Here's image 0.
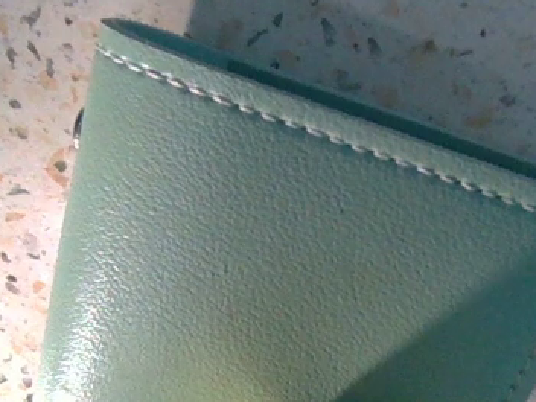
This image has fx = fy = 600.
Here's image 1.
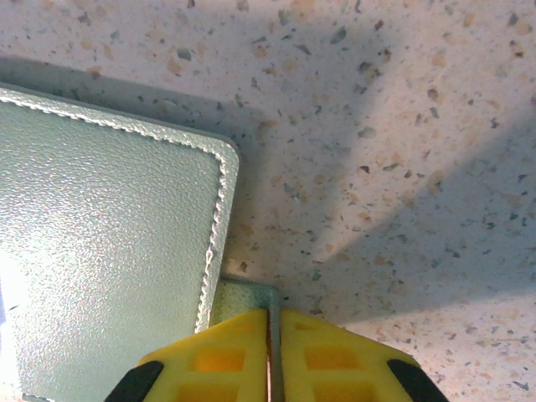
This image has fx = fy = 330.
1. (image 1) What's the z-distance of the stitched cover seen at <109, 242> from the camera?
8.2 cm
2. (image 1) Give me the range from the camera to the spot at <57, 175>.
7.6 cm
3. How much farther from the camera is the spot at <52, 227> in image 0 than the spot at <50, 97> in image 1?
3.6 cm
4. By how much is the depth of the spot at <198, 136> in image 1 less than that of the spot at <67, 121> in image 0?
2.9 cm
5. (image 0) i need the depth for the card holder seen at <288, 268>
8.2 cm
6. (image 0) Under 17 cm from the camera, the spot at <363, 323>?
Yes
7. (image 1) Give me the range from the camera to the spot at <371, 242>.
8.2 cm
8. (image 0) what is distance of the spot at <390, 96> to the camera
9.1 cm
